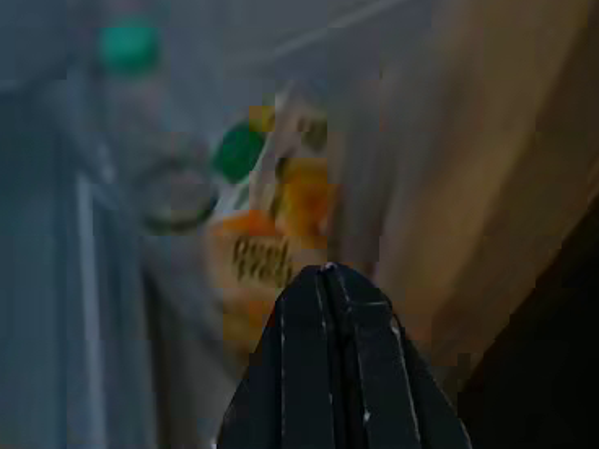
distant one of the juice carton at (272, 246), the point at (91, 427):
the point at (91, 427)
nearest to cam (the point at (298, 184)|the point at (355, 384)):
the point at (355, 384)
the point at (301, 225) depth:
0.34 meters
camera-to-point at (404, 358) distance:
0.08 meters
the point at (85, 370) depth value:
0.51 meters
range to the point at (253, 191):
0.33 meters
